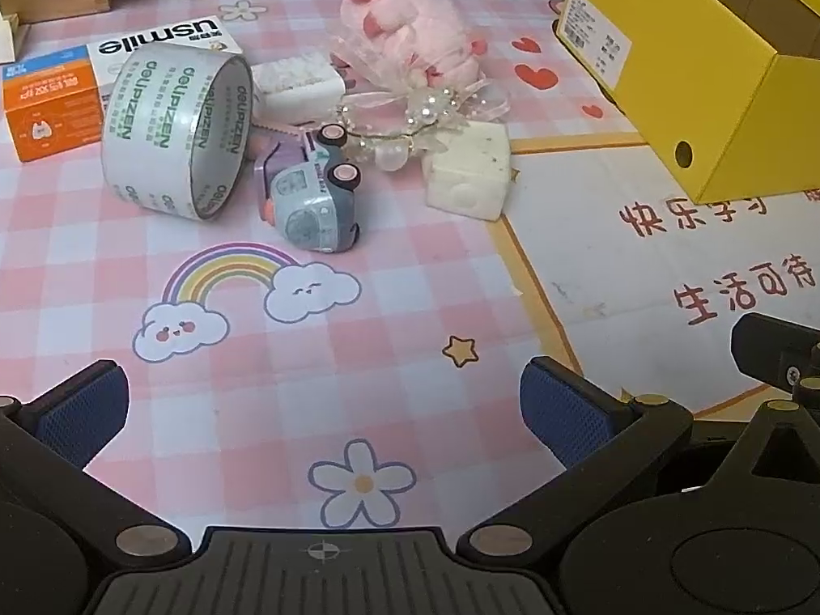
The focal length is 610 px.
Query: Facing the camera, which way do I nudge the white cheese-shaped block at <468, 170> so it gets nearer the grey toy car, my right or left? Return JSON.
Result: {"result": "right"}
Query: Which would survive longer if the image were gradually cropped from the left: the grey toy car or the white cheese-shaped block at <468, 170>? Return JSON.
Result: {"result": "the white cheese-shaped block"}
